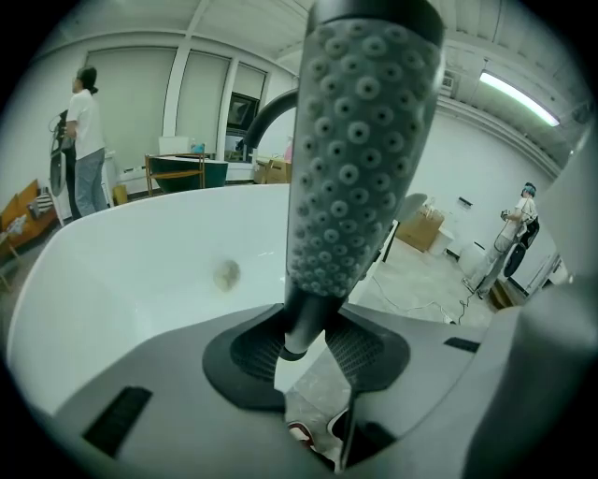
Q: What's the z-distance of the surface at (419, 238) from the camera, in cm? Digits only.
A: 180.4
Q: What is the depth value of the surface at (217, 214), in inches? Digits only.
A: 24.6
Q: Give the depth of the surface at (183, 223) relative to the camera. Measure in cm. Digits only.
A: 50.9
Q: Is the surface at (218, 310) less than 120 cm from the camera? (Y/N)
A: Y.
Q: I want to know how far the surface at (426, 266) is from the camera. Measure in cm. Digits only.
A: 149.8
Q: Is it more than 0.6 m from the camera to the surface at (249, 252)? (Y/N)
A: Y.
